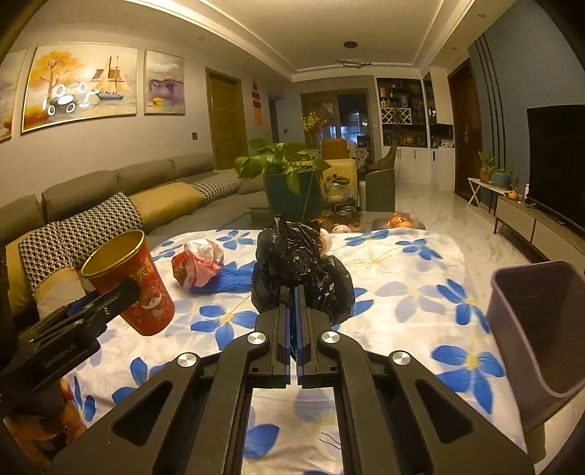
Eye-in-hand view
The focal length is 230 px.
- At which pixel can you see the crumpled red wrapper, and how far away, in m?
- (199, 267), 0.34 metres
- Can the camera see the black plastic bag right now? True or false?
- true
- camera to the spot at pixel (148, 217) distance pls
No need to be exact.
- Depth: 1.34 metres.
